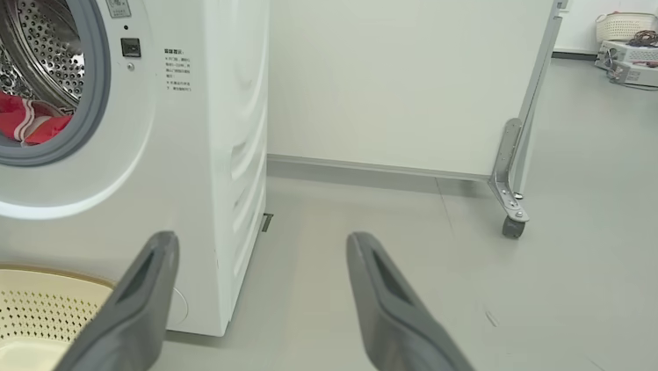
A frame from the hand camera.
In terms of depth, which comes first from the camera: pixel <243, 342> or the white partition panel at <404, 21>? pixel <243, 342>
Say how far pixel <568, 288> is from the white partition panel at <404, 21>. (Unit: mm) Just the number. 658
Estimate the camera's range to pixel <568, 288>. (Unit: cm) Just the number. 96.3
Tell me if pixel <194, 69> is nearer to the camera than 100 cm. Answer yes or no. yes
